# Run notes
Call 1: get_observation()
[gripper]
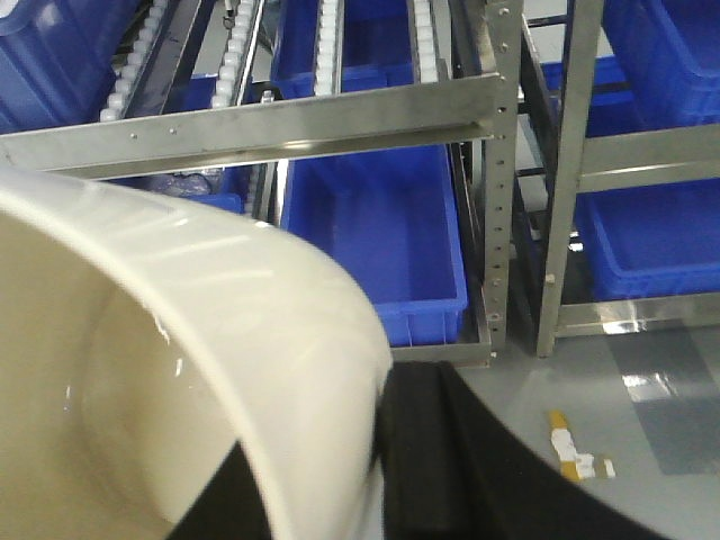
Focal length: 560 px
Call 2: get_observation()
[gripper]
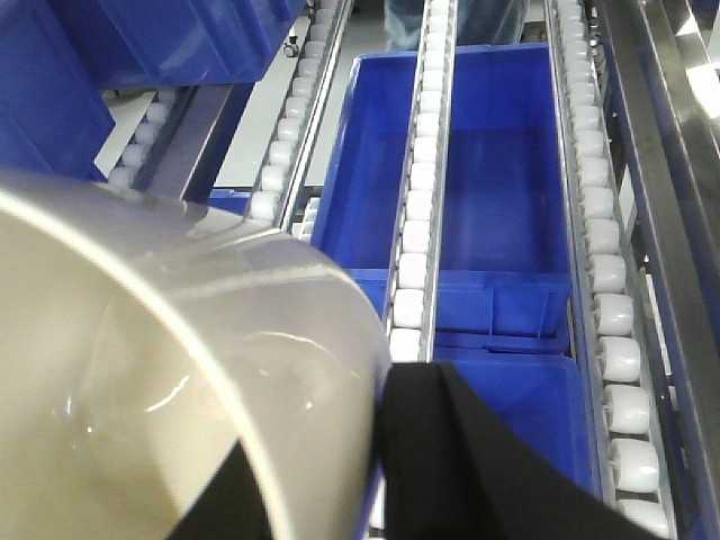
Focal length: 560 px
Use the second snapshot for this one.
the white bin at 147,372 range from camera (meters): 0.153
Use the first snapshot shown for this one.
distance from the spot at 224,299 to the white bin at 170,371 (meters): 0.093
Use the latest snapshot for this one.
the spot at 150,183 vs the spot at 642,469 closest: spot at 642,469
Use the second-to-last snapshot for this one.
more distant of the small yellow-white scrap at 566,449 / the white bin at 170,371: small yellow-white scrap
